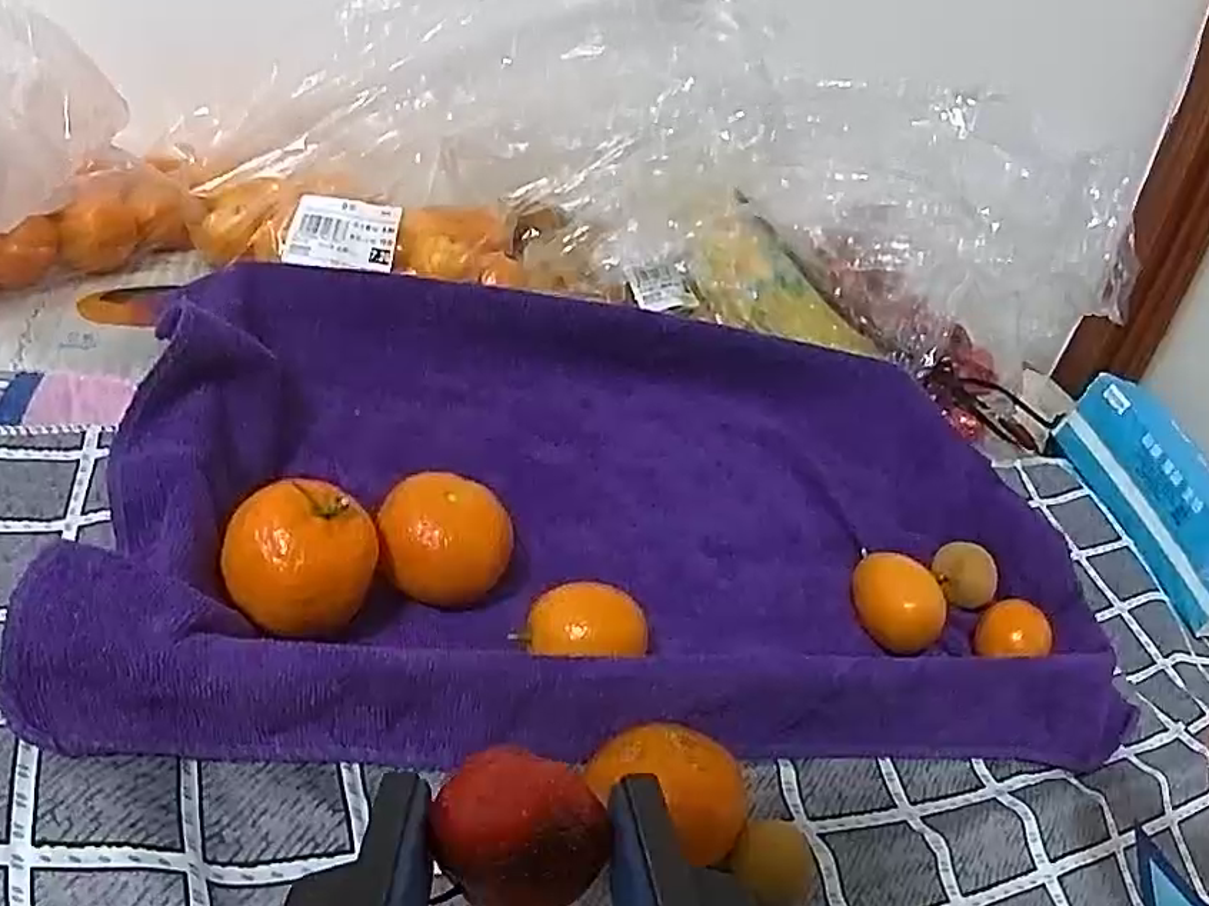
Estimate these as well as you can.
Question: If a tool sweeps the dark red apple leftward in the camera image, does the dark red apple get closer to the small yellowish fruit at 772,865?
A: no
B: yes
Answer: A: no

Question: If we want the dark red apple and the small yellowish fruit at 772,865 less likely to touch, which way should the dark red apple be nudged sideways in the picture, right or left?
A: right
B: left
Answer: B: left

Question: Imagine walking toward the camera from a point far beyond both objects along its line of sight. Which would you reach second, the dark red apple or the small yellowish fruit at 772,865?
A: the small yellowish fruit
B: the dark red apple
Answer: B: the dark red apple

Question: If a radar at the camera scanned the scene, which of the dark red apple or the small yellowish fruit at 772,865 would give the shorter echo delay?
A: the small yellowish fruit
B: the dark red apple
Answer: B: the dark red apple

